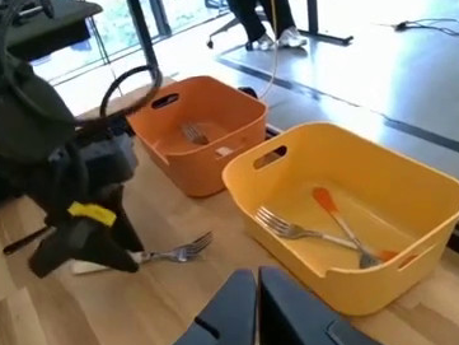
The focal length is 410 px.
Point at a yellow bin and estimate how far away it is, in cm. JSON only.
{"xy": [401, 200], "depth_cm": 39.8}
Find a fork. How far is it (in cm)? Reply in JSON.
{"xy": [183, 253], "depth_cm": 46.4}
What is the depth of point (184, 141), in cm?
64.3
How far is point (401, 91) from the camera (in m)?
2.31
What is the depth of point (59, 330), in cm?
41.7
